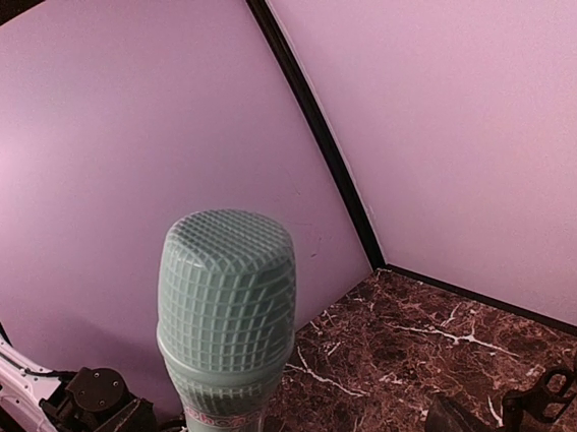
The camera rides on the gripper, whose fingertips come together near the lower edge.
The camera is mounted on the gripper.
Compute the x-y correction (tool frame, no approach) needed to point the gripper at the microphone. Move 0.5 inches left and 2.2 inches up.
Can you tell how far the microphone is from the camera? I'd estimate 2.4 inches.
